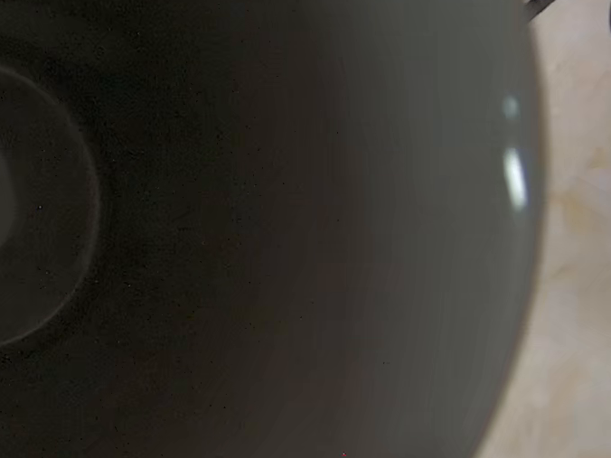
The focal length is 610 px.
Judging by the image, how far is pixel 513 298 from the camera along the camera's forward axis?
0.071m

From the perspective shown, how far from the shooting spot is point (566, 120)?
56.3 centimetres

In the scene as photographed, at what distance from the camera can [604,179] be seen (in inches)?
19.80

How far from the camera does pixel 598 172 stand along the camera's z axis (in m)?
0.510

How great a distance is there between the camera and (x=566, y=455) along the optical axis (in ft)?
1.459

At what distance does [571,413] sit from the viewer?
45.4 cm
